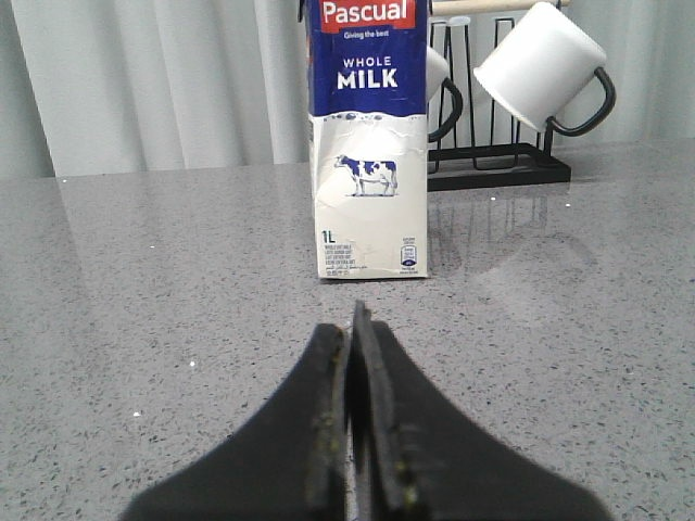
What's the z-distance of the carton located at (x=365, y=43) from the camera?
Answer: 30.9 cm
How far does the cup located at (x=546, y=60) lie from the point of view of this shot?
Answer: 48.1 cm
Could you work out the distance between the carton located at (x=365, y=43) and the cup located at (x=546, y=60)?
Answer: 24.4 cm
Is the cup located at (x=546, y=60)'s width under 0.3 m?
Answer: Yes
